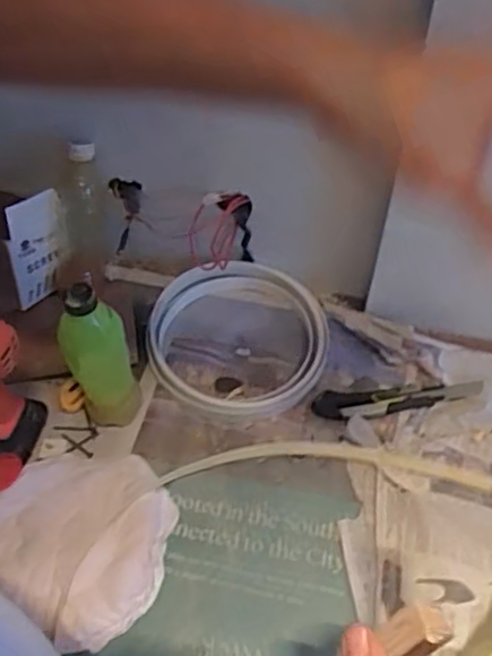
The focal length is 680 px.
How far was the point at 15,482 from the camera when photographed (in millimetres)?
733

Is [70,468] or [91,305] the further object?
[70,468]

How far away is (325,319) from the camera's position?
84.5cm

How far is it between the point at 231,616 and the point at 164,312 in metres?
0.36

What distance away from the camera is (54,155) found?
798 mm

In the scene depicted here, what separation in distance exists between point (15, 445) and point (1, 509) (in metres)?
0.07

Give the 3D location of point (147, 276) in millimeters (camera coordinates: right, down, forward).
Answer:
(-135, -71, 940)

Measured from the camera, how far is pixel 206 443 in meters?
0.79

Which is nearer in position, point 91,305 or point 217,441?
point 91,305

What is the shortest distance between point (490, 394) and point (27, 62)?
0.65 m

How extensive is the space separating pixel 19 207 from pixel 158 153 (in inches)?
6.78

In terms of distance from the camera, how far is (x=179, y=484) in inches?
29.50

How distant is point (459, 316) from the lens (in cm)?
85.1

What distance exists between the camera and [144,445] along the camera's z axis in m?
0.79

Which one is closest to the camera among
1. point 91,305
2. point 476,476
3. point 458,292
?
point 91,305

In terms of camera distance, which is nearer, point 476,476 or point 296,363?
point 476,476

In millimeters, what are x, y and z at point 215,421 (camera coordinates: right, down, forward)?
(-35, 107, 796)

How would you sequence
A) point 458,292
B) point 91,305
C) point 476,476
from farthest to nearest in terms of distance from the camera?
point 458,292 > point 476,476 > point 91,305

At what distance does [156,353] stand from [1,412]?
0.18 meters

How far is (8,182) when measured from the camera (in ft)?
2.80

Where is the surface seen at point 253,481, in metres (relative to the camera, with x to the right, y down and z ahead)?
(0.009, 0.167, 0.753)

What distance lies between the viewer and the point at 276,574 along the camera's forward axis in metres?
0.70

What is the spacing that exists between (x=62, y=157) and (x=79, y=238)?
114 mm
